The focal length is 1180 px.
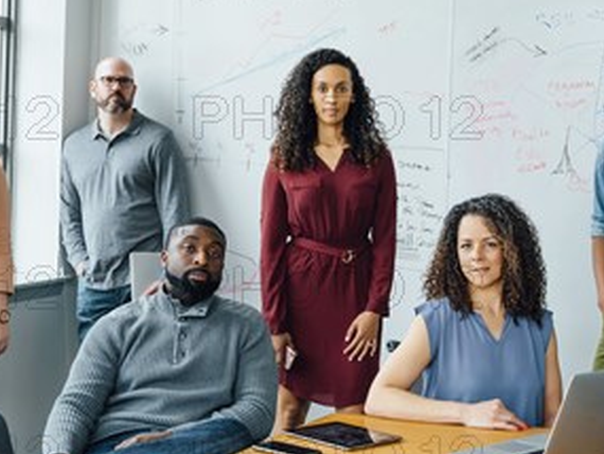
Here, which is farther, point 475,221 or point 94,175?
point 94,175

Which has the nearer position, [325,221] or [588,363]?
[325,221]

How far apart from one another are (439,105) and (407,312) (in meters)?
0.82

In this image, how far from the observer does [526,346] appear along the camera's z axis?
2.86m

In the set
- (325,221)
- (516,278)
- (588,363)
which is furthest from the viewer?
(588,363)

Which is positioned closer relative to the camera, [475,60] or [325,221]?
[325,221]

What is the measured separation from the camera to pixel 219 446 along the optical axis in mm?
2934

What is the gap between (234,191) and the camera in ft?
15.8

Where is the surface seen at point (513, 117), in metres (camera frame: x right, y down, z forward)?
(0.79, -0.41, 4.36)

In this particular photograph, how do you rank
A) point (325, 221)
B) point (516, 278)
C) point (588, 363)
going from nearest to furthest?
point (516, 278) < point (325, 221) < point (588, 363)

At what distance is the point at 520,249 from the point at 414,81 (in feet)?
5.54

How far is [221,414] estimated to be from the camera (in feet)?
9.91

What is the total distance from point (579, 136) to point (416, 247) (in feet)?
2.51

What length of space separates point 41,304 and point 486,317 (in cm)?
235

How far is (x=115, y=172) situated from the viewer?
15.1ft

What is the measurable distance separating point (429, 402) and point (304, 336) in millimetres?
984

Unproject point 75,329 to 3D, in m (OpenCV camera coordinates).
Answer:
(-0.92, 0.42, 4.93)

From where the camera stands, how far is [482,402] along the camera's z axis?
2799 millimetres

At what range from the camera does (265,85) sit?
474cm

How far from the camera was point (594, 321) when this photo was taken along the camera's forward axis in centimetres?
428

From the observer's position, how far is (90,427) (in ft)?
9.90

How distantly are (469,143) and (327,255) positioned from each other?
1052 mm

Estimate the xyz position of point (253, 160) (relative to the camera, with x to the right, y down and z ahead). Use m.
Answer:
(-0.19, -0.27, 4.77)
